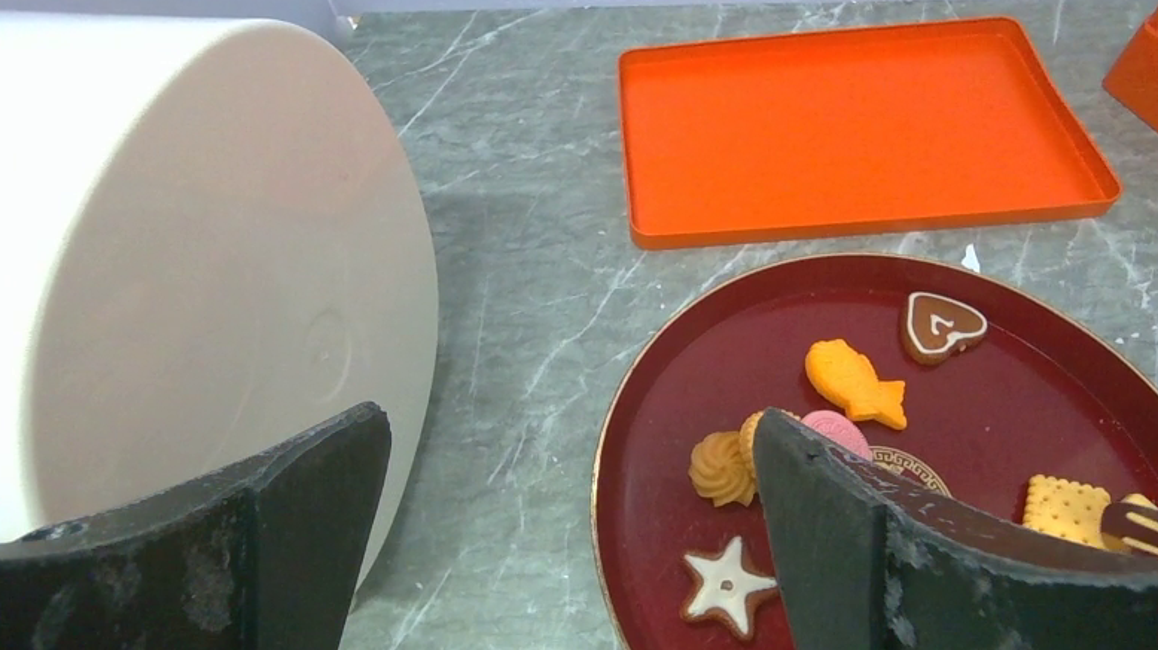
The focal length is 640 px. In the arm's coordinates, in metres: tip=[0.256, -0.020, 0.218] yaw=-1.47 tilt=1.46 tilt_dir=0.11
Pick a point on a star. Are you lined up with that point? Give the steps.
Star: at (730, 594)
Going straight down, the gripper lands at: (607, 583)
Gap right in the picture ≈ 0.058 m
Gap up in the picture ≈ -0.003 m
Picture right, in the arm's axes = (cos(yaw), sin(yaw)) = (cos(-1.47), sin(-1.47)) = (0.101, -0.995)
Picture up, in the arm's axes = (-sin(yaw), cos(yaw)) = (0.995, 0.101)
Move = gap right * picture right + gap up * picture up = 0.058 * (0.101, -0.995) + (-0.003) * (0.995, 0.101) = (0.003, -0.058) m
Goal = tip + move = (0.256, -0.020) + (0.003, -0.058) = (0.259, -0.078) m
Distance to move = sqrt(0.003^2 + (-0.058)^2) = 0.058 m
Lined up (within 0.02 m)? 0.058 >= 0.02, so no
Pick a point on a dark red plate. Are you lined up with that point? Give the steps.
Dark red plate: at (1036, 405)
Going straight down, the gripper lands at: (607, 583)
Gap right in the picture ≈ 0.238 m
Gap up in the picture ≈ 0.096 m
Picture right, in the arm's axes = (cos(yaw), sin(yaw)) = (cos(-1.47), sin(-1.47)) = (0.101, -0.995)
Picture up, in the arm's axes = (-sin(yaw), cos(yaw)) = (0.995, 0.101)
Move = gap right * picture right + gap up * picture up = 0.238 * (0.101, -0.995) + 0.096 * (0.995, 0.101) = (0.120, -0.227) m
Goal = tip + move = (0.256, -0.020) + (0.120, -0.227) = (0.376, -0.247) m
Distance to move = sqrt(0.120^2 + (-0.227)^2) = 0.257 m
Lined up (within 0.02 m)? 0.257 >= 0.02, so no
